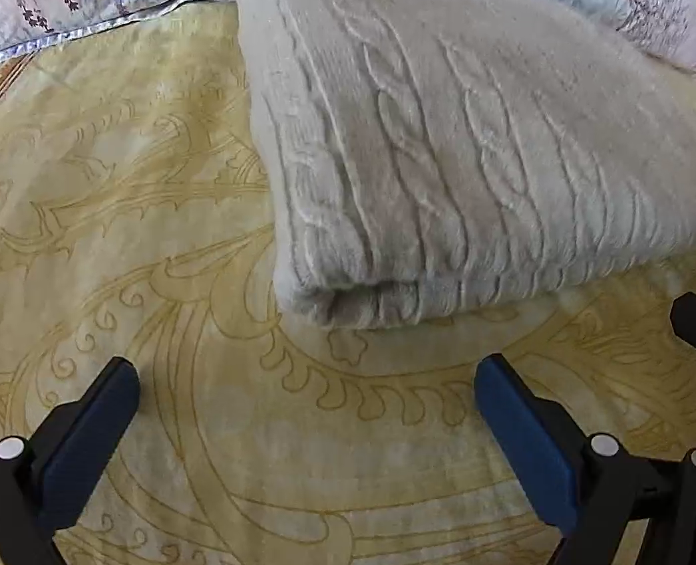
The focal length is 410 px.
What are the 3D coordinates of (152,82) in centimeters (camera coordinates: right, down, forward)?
(-11.0, -11.3, 19.3)

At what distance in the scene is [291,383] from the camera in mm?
116

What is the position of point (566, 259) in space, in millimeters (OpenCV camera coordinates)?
(68, -6, 114)

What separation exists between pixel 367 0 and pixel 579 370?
0.158m

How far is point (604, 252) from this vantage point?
11.9 cm

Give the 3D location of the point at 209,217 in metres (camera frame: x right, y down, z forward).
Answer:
(-0.052, -0.024, 0.146)

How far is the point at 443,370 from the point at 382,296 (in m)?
0.034

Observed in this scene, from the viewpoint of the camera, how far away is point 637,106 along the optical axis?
14.7 cm

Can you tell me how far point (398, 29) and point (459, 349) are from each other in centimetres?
10.8

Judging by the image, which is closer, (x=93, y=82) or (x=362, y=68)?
(x=362, y=68)

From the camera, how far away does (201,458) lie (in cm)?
10.0

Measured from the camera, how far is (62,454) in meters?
0.064

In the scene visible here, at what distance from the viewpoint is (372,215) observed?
94 mm

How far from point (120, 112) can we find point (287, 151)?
14.1cm

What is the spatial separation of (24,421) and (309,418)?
93 millimetres

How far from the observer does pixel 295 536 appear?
0.302 feet

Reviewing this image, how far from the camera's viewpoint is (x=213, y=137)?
17.0cm

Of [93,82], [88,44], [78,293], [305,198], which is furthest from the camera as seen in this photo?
[88,44]

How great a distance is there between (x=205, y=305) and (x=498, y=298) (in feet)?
0.308

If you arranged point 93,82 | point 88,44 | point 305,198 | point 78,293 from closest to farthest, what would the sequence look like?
point 305,198
point 78,293
point 93,82
point 88,44

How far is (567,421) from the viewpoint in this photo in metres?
0.081

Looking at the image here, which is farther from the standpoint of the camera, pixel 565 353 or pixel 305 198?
pixel 565 353

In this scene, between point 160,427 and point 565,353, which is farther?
point 565,353
